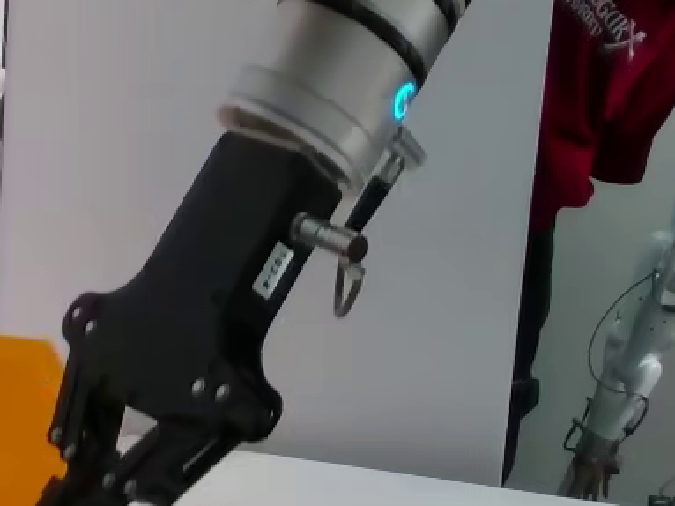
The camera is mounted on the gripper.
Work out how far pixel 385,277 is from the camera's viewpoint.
79.9 cm

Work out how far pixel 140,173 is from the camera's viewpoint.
82.1 cm

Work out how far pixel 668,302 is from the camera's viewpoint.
186.1 cm

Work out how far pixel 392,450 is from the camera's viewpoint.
80.8 cm

